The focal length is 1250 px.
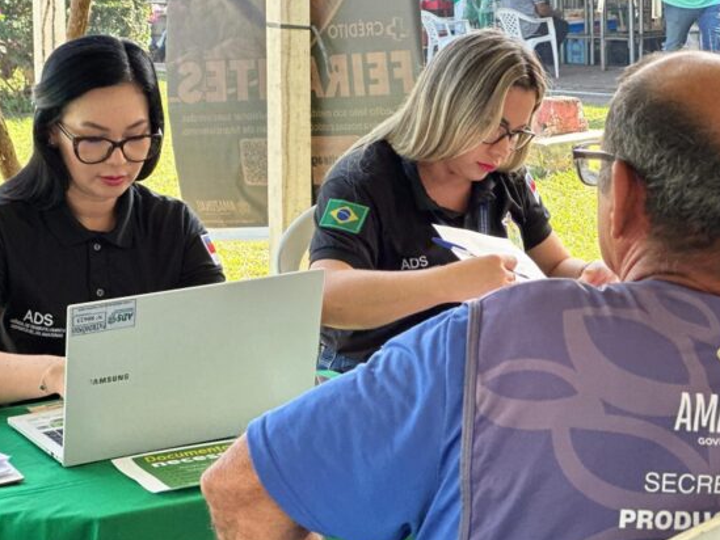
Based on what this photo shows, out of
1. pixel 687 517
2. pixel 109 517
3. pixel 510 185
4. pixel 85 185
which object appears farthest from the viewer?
pixel 510 185

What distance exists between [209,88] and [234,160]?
0.78 ft

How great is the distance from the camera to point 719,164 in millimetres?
1127

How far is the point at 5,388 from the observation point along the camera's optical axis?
2124 mm

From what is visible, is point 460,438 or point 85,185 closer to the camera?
point 460,438

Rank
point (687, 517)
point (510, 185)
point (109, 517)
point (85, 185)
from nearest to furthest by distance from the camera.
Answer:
point (687, 517), point (109, 517), point (85, 185), point (510, 185)

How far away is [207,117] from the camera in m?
3.90

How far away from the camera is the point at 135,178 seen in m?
2.44

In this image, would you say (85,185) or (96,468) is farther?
(85,185)

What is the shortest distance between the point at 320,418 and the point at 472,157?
1.52 metres

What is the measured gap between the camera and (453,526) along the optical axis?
3.71 feet

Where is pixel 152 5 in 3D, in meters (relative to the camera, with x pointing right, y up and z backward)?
(-1.14, 1.45, -6.89)

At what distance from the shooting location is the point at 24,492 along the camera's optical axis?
1.68 meters

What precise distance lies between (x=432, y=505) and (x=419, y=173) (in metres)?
1.53

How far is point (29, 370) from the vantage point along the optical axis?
2.10m

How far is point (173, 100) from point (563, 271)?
1.56 meters

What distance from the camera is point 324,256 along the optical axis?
255 centimetres

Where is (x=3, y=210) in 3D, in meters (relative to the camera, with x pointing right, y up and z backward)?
(-0.67, 0.11, -2.35)

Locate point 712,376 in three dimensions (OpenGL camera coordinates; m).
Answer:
(0.31, -0.09, -1.11)

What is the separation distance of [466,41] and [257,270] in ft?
10.5

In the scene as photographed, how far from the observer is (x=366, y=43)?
3740mm

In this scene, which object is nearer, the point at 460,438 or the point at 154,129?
the point at 460,438

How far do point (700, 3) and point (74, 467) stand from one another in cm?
439
